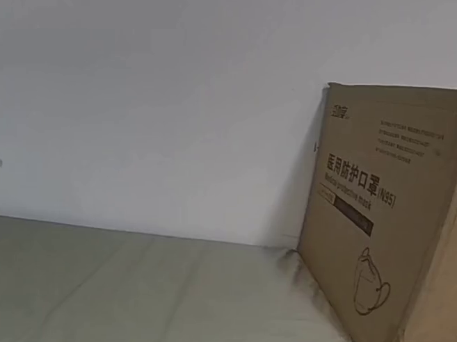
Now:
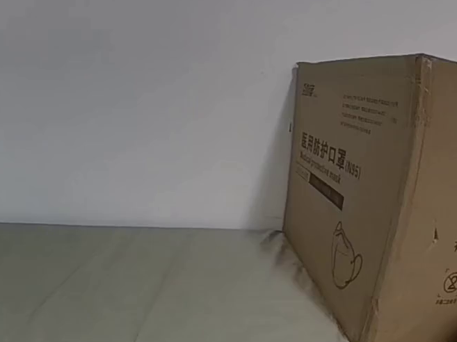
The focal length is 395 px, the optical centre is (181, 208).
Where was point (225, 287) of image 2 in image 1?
[245, 304]
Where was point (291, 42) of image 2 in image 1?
[324, 62]
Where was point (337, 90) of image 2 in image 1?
[373, 115]
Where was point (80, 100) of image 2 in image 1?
[105, 98]
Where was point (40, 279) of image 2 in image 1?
[53, 281]
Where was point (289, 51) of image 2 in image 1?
[321, 70]
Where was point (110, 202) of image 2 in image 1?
[125, 206]
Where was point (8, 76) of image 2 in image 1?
[33, 66]
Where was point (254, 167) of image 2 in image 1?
[275, 184]
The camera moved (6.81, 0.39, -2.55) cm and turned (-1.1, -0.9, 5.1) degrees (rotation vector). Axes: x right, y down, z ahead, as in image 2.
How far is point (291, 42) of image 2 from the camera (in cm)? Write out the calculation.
In image 1: (324, 62)
Lens distortion: too large to triangulate
Depth by eye ≈ 102.6 cm
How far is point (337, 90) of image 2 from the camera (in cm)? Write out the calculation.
In image 1: (373, 115)
Lens distortion: too large to triangulate
Depth by eye ≈ 77.8 cm
